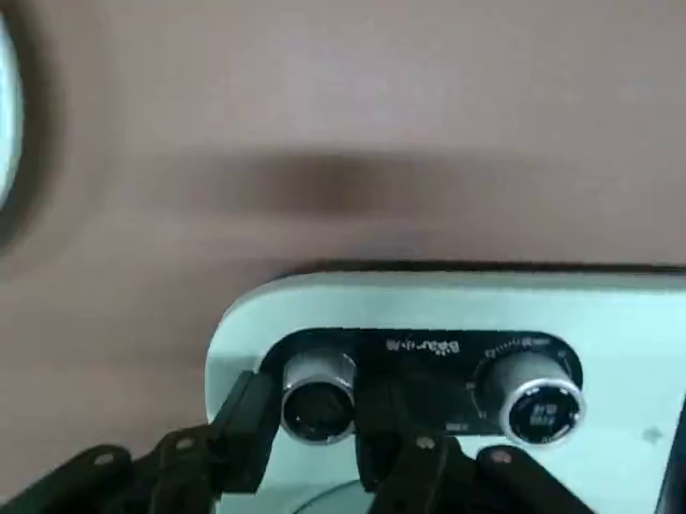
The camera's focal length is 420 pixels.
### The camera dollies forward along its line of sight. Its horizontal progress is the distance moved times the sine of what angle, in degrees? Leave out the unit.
14

